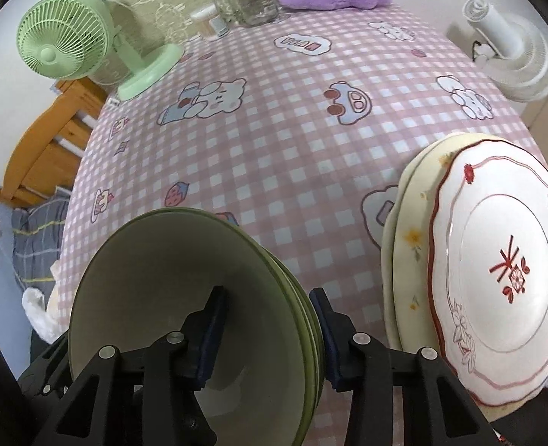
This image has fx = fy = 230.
Q: What's the distance to the spot at pixel (x=125, y=245) from the camera position? Give it in m.
A: It's about 0.099m away.
Q: Tell me which of the spot at pixel (x=172, y=102) and the spot at pixel (x=284, y=236) is more distant from the lens.
A: The spot at pixel (x=172, y=102) is the more distant one.
Q: The spot at pixel (x=213, y=242) is how far from the camera? Give it in m.
A: 0.092m or so.
Q: Which object, the spot at pixel (x=362, y=111) or the spot at pixel (x=176, y=277), has more distance to the camera?
A: The spot at pixel (x=362, y=111) is the farther one.
Q: What depth does the camera see the spot at pixel (x=187, y=326) at? Give it in m.
A: Roughly 0.081m from the viewpoint.
Q: Estimate, in the real 3D scene, the distance from the spot at pixel (x=187, y=326) to the spot at pixel (x=213, y=242). Give it in m.
A: About 0.036m, straight-line.
